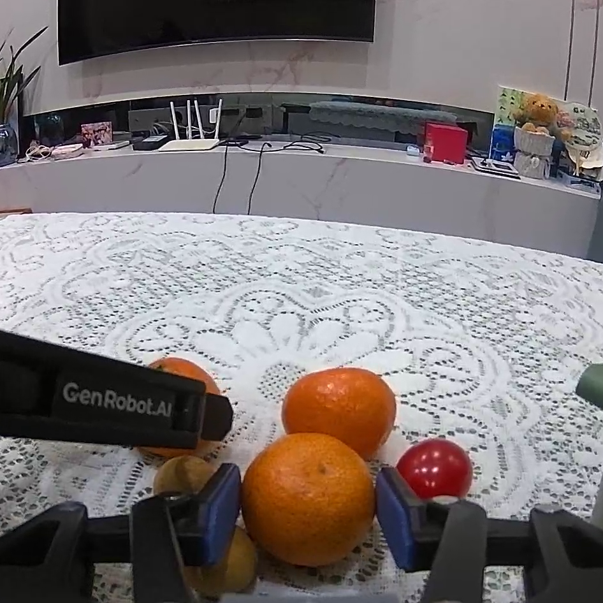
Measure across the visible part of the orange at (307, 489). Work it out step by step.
True size ≈ 4.3 cm
Edges: (307, 433), (307, 566)
Apparent size = 566 - 433 = 133 px
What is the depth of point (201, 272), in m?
0.374
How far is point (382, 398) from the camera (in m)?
0.189
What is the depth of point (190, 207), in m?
1.550
